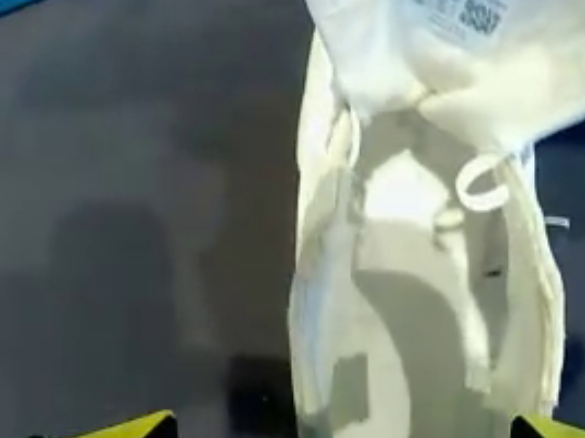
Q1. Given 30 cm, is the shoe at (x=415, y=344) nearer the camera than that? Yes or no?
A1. Yes.

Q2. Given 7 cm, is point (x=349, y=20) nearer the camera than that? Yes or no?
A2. No.

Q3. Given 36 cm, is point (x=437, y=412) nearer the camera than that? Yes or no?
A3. Yes.

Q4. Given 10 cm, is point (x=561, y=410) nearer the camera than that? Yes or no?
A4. No.

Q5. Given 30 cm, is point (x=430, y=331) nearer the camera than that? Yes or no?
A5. Yes.

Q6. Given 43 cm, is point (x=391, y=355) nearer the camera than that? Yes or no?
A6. Yes.

